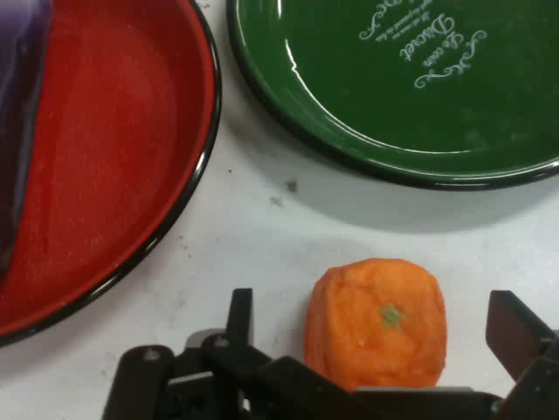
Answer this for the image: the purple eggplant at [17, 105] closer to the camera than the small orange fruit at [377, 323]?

no

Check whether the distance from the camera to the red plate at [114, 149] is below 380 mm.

yes

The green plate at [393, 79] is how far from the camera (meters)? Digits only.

0.289

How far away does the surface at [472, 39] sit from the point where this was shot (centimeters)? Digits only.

29.7

